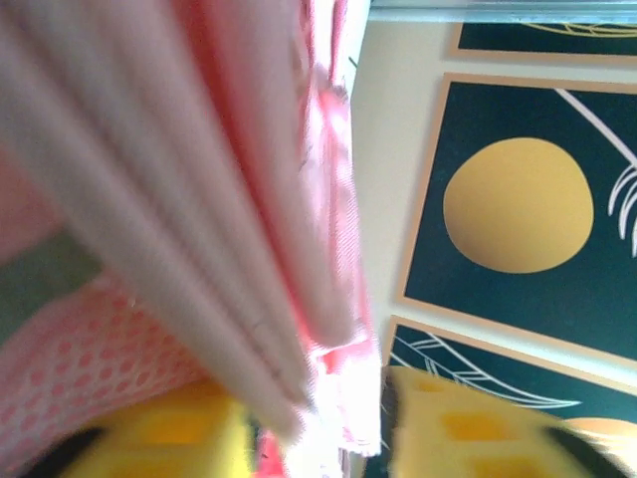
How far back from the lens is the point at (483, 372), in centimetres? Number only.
54.3
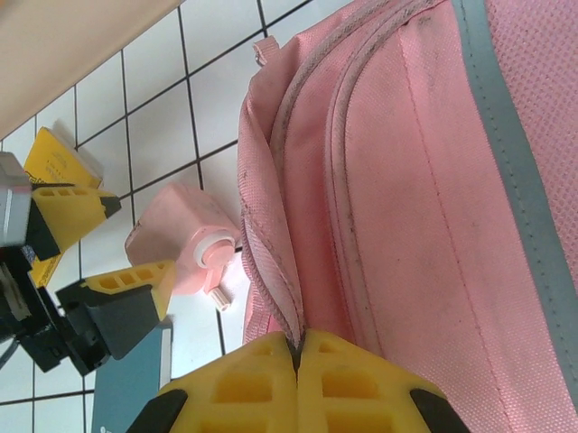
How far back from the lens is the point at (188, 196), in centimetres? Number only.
29.0
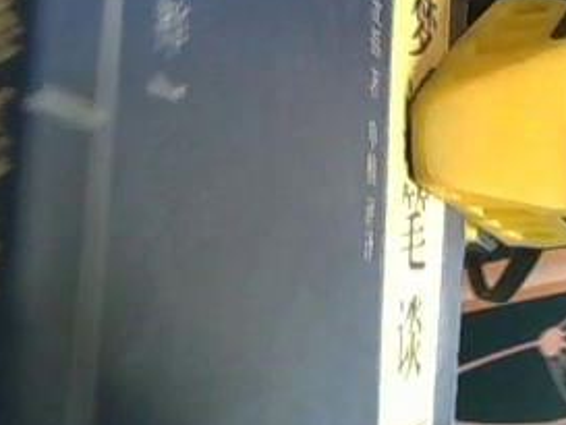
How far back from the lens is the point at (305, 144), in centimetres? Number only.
11.1
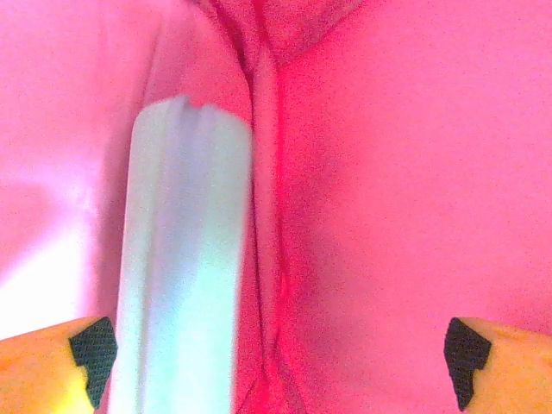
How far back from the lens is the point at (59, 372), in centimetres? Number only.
7.2
